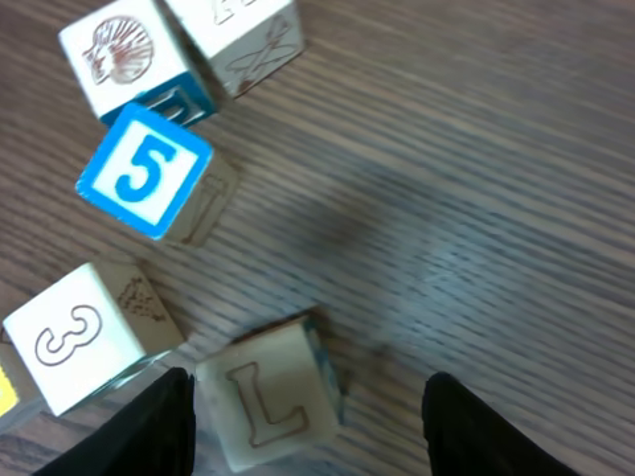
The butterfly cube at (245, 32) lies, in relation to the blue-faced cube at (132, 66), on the right side of it in the image.
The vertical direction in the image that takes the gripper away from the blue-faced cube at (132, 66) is down.
